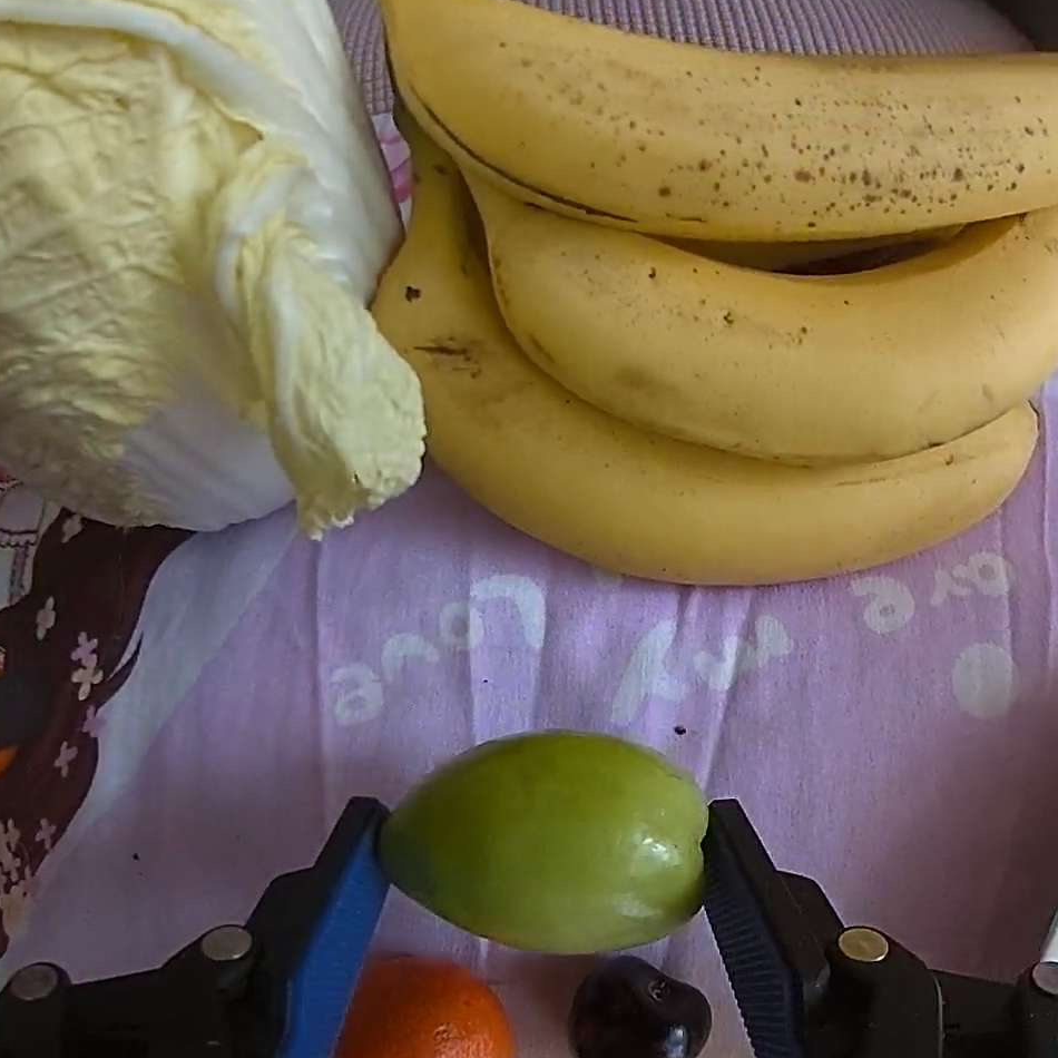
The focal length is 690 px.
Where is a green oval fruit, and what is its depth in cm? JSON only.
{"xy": [545, 839], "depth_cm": 9.6}
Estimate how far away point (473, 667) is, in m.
0.16
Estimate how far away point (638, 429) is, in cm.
13.6
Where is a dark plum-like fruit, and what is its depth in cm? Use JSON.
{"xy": [637, 1025], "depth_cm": 11.8}
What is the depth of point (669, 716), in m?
0.15
